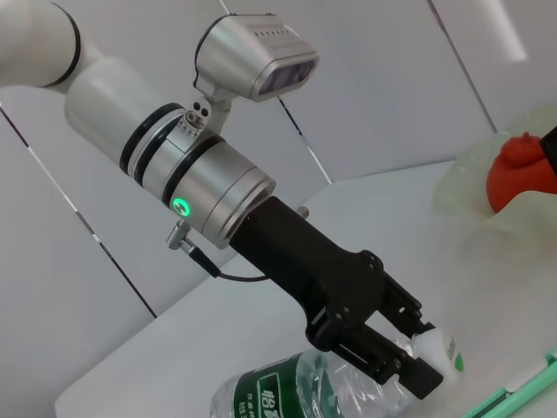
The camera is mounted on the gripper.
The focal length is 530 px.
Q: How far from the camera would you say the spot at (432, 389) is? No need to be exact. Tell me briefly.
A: That's 12 in.
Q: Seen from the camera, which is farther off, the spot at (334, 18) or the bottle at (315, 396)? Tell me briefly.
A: The spot at (334, 18) is further away.
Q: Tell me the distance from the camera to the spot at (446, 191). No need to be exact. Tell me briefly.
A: That's 20 in.
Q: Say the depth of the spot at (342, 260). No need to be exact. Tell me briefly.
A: I'd estimate 13 in.
